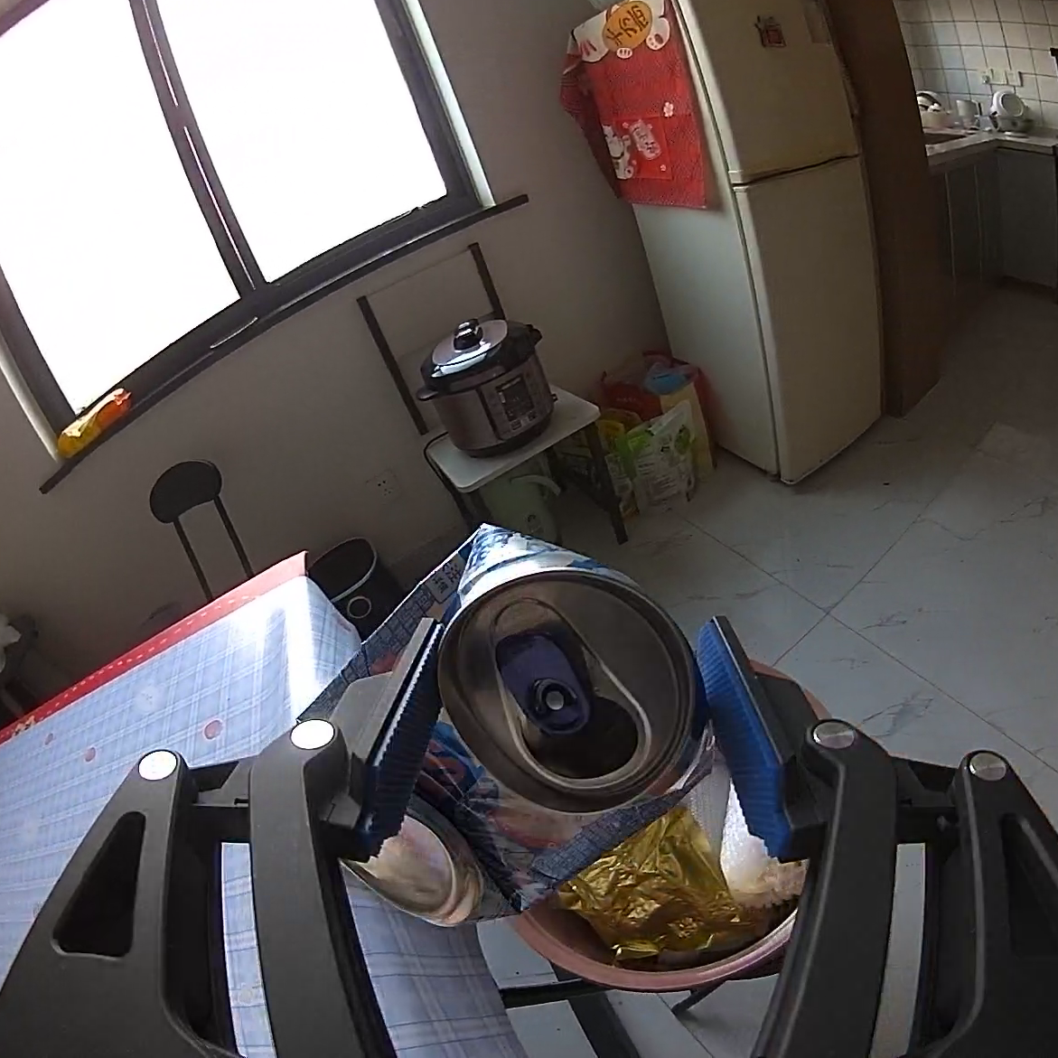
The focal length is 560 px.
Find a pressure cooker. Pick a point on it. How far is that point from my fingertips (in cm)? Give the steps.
Where the fingertips would meet: at (575, 637), depth: about 12.9 cm
Pressure cooker: at (485, 382), depth: about 117.4 cm
Forward = object depth - fingertip depth = 117.4 - 12.9 = 104.5 cm
Right of the fingertips: about -18.3 cm
Down from the fingertips: about -25.5 cm
Total distance = sqrt(forward^2 + right^2 + down^2) = sqrt(104.5^2 + (-18.3)^2 + (-25.5)^2) = 109.1 cm
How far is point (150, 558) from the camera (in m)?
1.240
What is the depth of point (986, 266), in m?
2.035
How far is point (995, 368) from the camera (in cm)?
163.2
